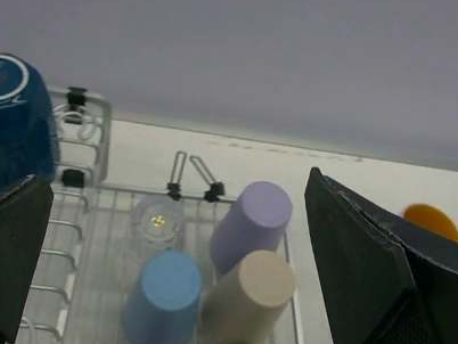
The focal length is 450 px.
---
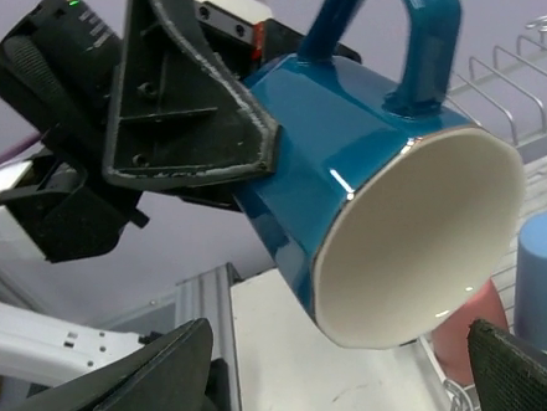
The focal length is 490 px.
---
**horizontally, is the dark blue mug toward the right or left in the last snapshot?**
right

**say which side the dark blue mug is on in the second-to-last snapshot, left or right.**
left

